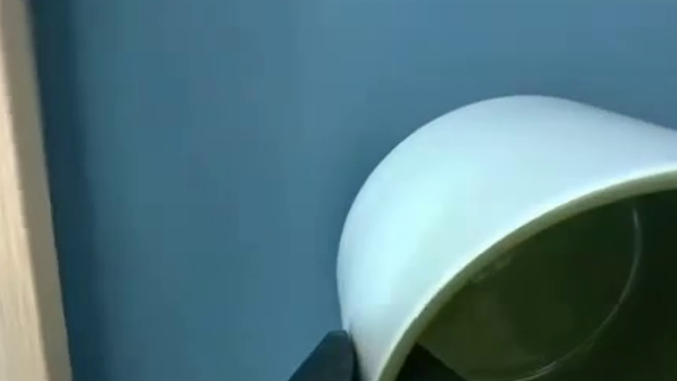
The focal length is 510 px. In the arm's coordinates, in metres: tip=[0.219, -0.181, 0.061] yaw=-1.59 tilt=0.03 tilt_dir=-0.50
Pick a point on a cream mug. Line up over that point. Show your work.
Cream mug: at (578, 246)
Where the gripper would land: (348, 262)
Gap right in the image ≈ 0.063 m
Gap up in the image ≈ 0.012 m
Image right, in the arm's axes = (cos(yaw), sin(yaw)) = (cos(-1.59), sin(-1.59)) = (-0.019, -1.000)
Image up, in the arm's axes = (-sin(yaw), cos(yaw)) = (1.000, -0.019)
Move = gap right · image right + gap up · image up = 0.063 · (-0.019, -1.000) + 0.012 · (1.000, -0.019) = (0.011, -0.063) m
Goal = tip + move = (0.219, -0.181) + (0.011, -0.063) = (0.230, -0.244) m
Length of the move = √(0.011² + (-0.063)²) = 0.064 m
Already lined up (within 0.02 m)? 0.064 ≥ 0.02, so no
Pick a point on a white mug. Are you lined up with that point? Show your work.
White mug: at (523, 162)
Where the gripper would land: (348, 262)
Gap right in the image ≈ 0.026 m
Gap up in the image ≈ 0.041 m
Image right, in the arm's axes = (cos(yaw), sin(yaw)) = (cos(-1.59), sin(-1.59)) = (-0.019, -1.000)
Image up, in the arm's axes = (-sin(yaw), cos(yaw)) = (1.000, -0.019)
Move = gap right · image right + gap up · image up = 0.026 · (-0.019, -1.000) + 0.041 · (1.000, -0.019) = (0.041, -0.027) m
Goal = tip + move = (0.219, -0.181) + (0.041, -0.027) = (0.260, -0.208) m
Length of the move = √(0.041² + (-0.027)²) = 0.049 m
Lined up (within 0.02 m)? 0.049 ≥ 0.02, so no
